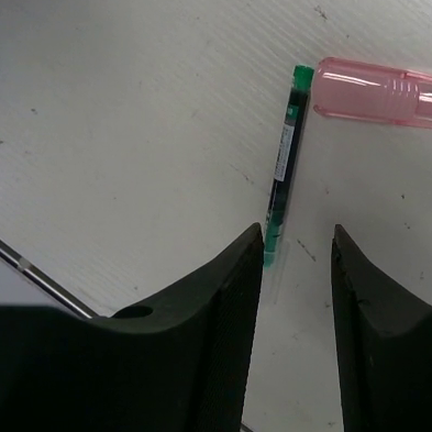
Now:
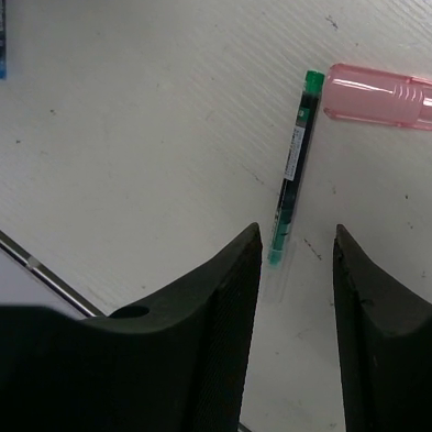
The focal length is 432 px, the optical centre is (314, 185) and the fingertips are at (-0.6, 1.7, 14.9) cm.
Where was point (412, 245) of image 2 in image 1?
[410, 246]
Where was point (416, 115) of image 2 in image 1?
[411, 112]
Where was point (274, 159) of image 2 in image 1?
[263, 159]
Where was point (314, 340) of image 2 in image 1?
[311, 340]
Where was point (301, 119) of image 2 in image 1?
[290, 117]
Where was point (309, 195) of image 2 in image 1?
[301, 195]
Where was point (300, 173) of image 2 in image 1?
[291, 173]
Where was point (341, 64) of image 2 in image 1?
[331, 58]
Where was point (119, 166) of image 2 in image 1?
[105, 166]
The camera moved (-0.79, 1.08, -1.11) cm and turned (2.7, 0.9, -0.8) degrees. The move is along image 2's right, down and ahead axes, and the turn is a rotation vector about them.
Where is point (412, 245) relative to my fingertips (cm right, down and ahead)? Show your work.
Match in image 1: (410, 246)
Lens distortion: small
Without the rotation = (410, 246) rotated by (-2.7, -0.9, 0.8) degrees = (403, 268)
Disparity in y = 268 − 245 = 23 px
Pixels from centre = 268 − 185 = 83 px
Depth = (focal length × move down − pixels from centre × move ahead) / disparity = (432 × 1.08 − 83 × (-1.11)) / 23 = (466.56 − (-92.13)) / 23 = 558.69 / 23 = 24.3 cm
Right of the camera = (x − centre x) × depth / focal length = (412 − 314) × 24.3 / 432 = 5.5 cm
Down from the camera = (y − centre y) × depth / focal length = (245 − 185) × 24.3 / 432 = 3.4 cm
From the fingertips = (right, down, depth) − fingertips = (5.5, 3.4, 24.3) − (-0.6, 1.7, 14.9) = (6.1, 1.7, 9.4) cm
Between the fingers? no
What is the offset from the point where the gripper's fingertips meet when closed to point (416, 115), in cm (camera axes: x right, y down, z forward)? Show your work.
Match in image 1: (411, 112)
Lens distortion: small
Without the rotation = (411, 112) rotated by (-2.7, -0.9, 0.8) degrees = (404, 134)
Disparity in y = 134 − 115 = 19 px
Pixels from centre = 134 − 185 = -51 px
Depth = (focal length × move down − pixels from centre × move ahead) / disparity = (432 × 1.08 − (-51) × (-1.11)) / 19 = (466.56 − 56.61) / 19 = 409.95 / 19 = 21.6 cm
Right of the camera = (x − centre x) × depth / focal length = (416 − 314) × 21.6 / 432 = 5.1 cm
Down from the camera = (y − centre y) × depth / focal length = (115 − 185) × 21.6 / 432 = -3.5 cm
From the fingertips = (right, down, depth) − fingertips = (5.1, -3.5, 21.6) − (-0.6, 1.7, 14.9) = (5.7, -5.2, 6.7) cm
Between the fingers? no
